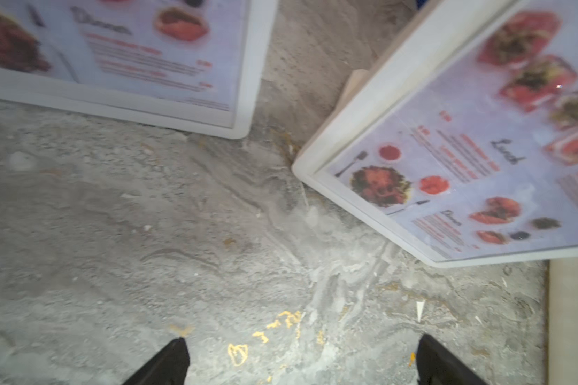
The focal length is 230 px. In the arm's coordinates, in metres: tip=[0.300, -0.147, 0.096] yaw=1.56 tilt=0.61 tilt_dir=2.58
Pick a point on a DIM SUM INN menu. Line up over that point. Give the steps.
DIM SUM INN menu: pixel (498, 164)
Going straight down, the gripper lands at: (262, 291)
Error right in the image ≈ 0.097 m
Error up in the image ≈ 0.073 m
Image right, in the arm's axes = (cos(yaw), sin(yaw)) = (cos(1.56), sin(1.56)) = (0.011, 1.000)
Image up, in the arm's axes = (-sin(yaw), cos(yaw)) = (-1.000, 0.011)
Move = error right × image right + error up × image up = 0.097 × (0.011, 1.000) + 0.073 × (-1.000, 0.011) = (-0.072, 0.098) m
Goal = tip + move = (0.300, -0.147) + (-0.072, 0.098) = (0.228, -0.049) m
Distance to move = √((-0.072)² + 0.098²) = 0.122 m
Already lined up (within 0.02 m)? 0.122 ≥ 0.02, so no
